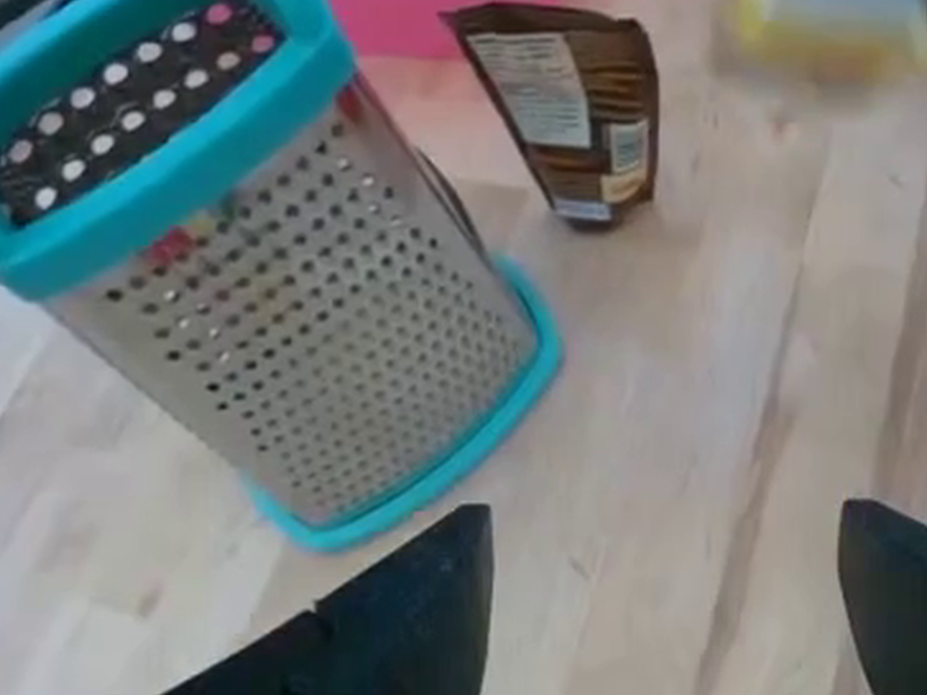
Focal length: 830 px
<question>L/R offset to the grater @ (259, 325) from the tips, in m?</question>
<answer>0.110 left</answer>
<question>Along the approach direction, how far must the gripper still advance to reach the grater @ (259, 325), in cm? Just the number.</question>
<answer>14.7</answer>
